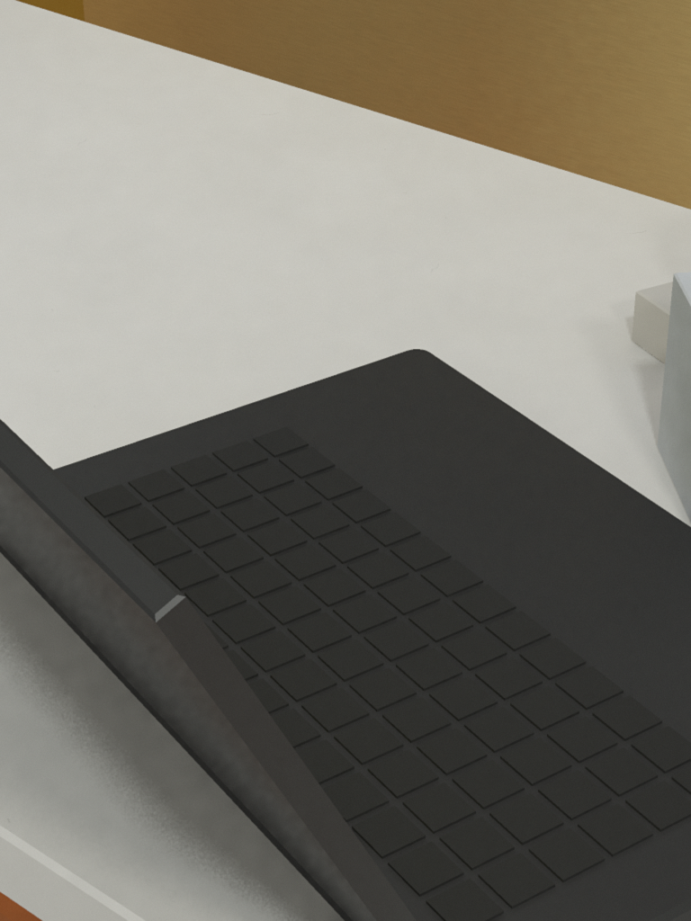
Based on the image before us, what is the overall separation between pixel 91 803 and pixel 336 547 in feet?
0.482

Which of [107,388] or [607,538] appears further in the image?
[107,388]

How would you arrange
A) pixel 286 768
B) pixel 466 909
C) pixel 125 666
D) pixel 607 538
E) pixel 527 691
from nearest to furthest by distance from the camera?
pixel 286 768 → pixel 466 909 → pixel 125 666 → pixel 527 691 → pixel 607 538

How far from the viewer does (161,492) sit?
750 mm

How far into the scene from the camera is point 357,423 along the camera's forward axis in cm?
79.5

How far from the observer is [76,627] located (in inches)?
27.14

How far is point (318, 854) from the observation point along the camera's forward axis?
488mm

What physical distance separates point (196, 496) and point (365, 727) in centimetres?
15.3

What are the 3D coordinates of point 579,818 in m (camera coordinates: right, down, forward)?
(0.071, 0.109, 0.595)

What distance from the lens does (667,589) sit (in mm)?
696

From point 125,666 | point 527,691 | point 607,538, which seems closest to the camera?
point 125,666

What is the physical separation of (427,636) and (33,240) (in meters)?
0.388

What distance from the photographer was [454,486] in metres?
0.755

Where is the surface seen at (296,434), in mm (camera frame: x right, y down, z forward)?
(-20, -10, 786)

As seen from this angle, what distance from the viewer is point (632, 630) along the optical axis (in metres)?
0.676

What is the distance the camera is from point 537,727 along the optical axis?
2.071ft

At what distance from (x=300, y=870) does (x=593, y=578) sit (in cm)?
17.3

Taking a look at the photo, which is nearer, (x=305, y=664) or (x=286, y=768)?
(x=286, y=768)

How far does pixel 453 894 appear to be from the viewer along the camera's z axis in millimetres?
567

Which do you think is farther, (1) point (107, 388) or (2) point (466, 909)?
(1) point (107, 388)

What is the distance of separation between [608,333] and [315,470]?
0.623 feet

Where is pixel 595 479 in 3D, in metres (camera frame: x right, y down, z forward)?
(0.097, 0.008, 0.758)

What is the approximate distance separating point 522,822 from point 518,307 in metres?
0.364
